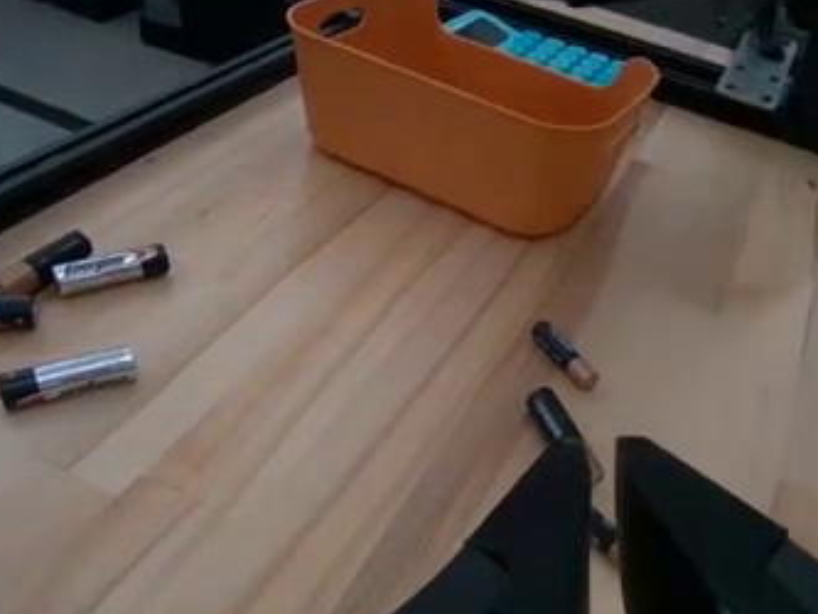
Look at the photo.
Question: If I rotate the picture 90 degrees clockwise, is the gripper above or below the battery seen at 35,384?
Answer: Below

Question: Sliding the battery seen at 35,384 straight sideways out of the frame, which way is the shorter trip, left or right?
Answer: Left

